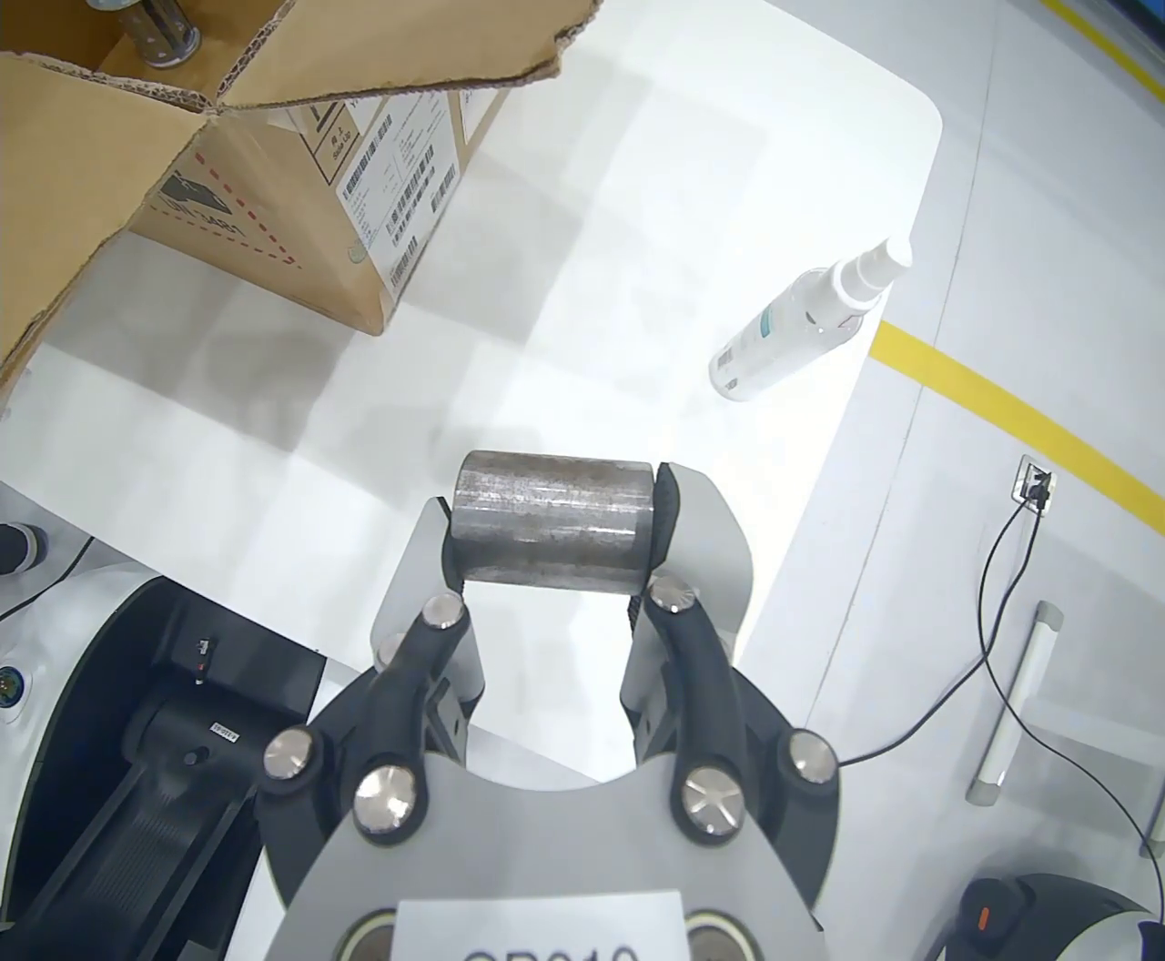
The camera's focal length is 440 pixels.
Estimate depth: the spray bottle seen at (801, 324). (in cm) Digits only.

20.6

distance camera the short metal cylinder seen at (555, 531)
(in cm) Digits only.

10.6

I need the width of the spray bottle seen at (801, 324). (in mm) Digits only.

38

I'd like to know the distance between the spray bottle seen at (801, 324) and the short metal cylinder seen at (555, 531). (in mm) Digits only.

178

